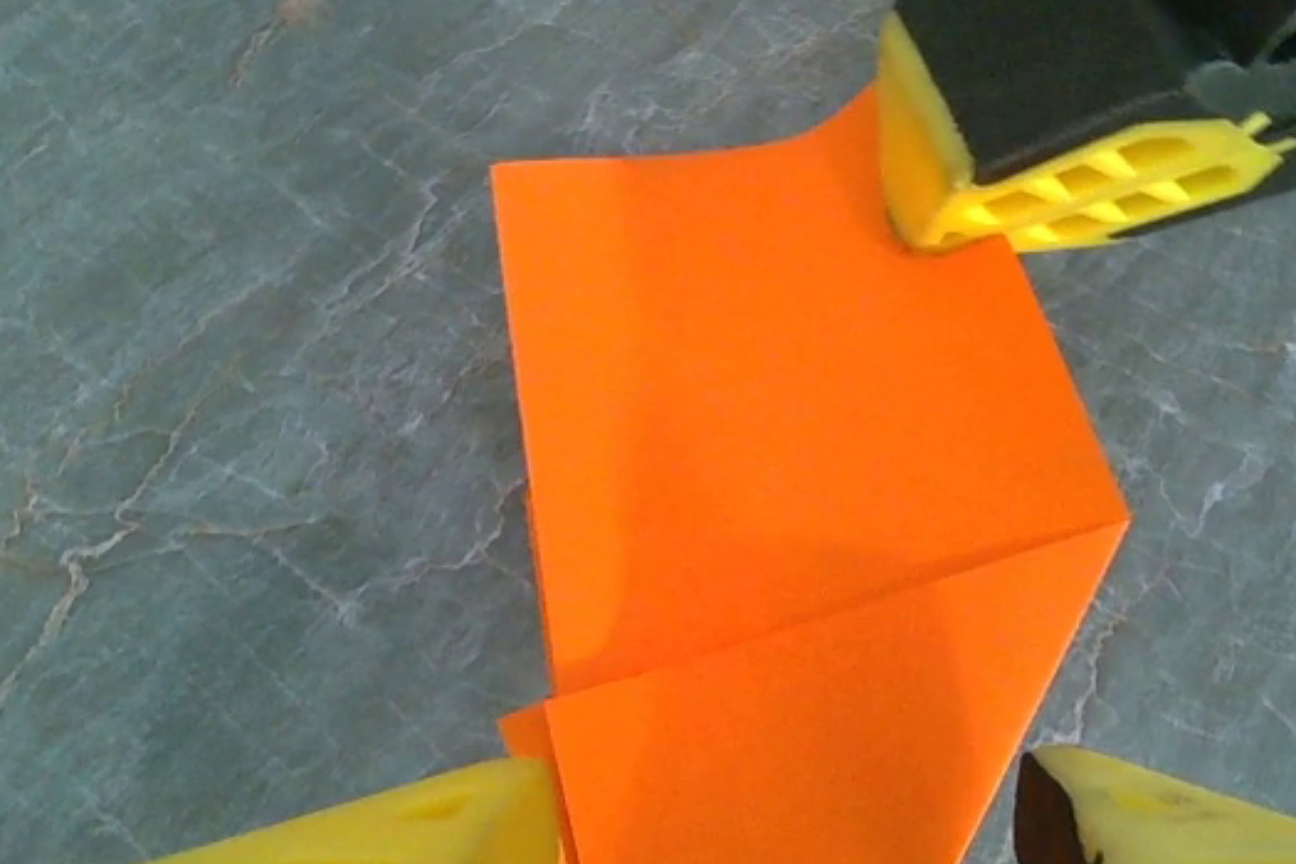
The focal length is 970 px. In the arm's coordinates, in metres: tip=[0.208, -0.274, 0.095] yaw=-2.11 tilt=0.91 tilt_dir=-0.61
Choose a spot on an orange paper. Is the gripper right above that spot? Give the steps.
Orange paper: at (833, 514)
Going straight down, the gripper lands at: (741, 856)
Gap right in the image: about 0.012 m
Gap up in the image: about 0.049 m
Image right, in the arm's axes = (cos(yaw), sin(yaw)) = (cos(-2.11), sin(-2.11)) = (-0.513, -0.858)
Image up, in the arm's axes = (-sin(yaw), cos(yaw)) = (0.858, -0.513)
Move = gap right * image right + gap up * image up = 0.012 * (-0.513, -0.858) + 0.049 * (0.858, -0.513) = (0.036, -0.035) m
New position = tip + move = (0.208, -0.274) + (0.036, -0.035) = (0.244, -0.309) m
Length of the move = sqrt(0.036^2 + (-0.035)^2) = 0.050 m
Lined up (within 0.02 m)? 0.050 >= 0.02, so no
